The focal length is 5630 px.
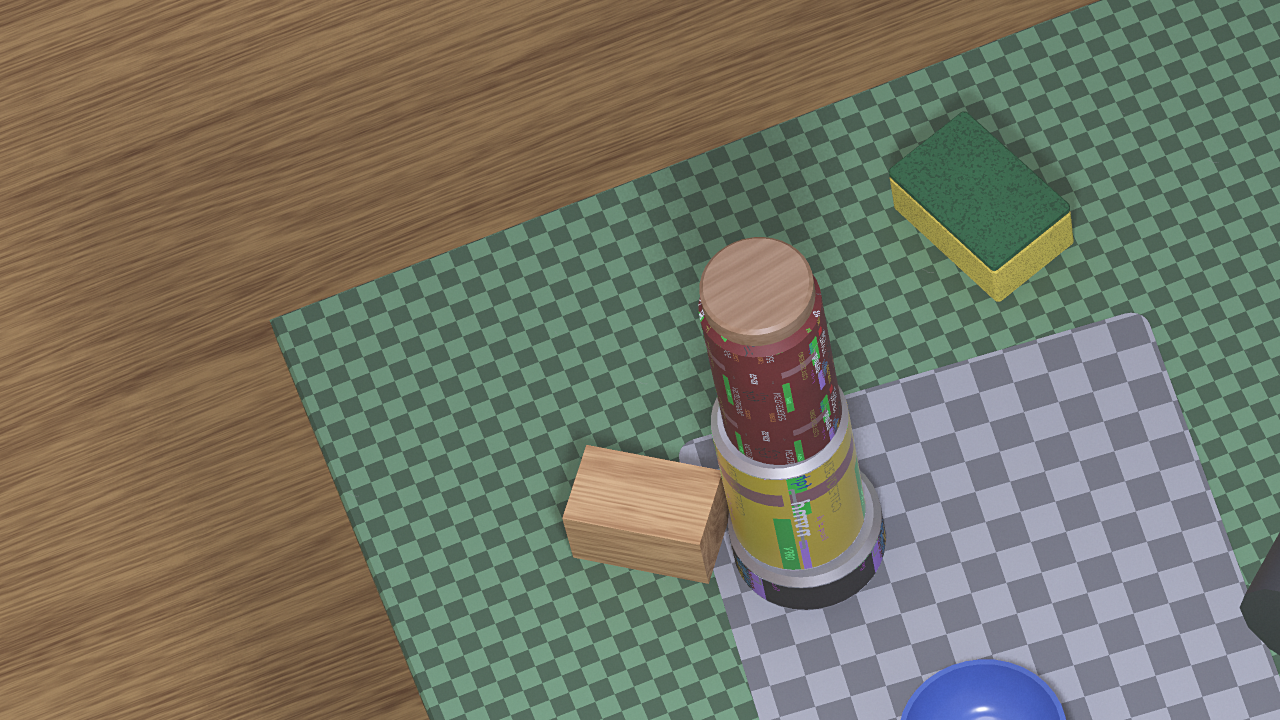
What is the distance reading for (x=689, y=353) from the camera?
3199 millimetres

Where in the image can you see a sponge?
(981,206)

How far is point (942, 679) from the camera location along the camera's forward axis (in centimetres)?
304.3

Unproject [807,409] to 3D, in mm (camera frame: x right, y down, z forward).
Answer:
(87, 26, 2939)

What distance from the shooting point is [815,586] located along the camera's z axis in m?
3.076

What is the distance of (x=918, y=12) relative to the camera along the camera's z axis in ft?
13.274

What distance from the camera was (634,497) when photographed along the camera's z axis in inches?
122.13

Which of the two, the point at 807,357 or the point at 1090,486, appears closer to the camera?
the point at 807,357

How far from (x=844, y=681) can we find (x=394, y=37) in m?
1.130

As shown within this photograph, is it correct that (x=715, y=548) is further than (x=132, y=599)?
No

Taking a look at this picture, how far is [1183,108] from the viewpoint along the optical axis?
324.2cm

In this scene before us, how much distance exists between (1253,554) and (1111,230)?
0.226 metres

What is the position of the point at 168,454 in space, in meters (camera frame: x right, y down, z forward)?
(-0.329, 0.066, 3.935)

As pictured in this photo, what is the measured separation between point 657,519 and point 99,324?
992mm

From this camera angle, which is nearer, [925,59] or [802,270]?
[802,270]

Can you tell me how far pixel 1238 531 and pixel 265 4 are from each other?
1239mm

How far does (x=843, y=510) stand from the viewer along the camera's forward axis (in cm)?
304.2

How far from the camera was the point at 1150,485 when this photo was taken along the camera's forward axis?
3.118 metres
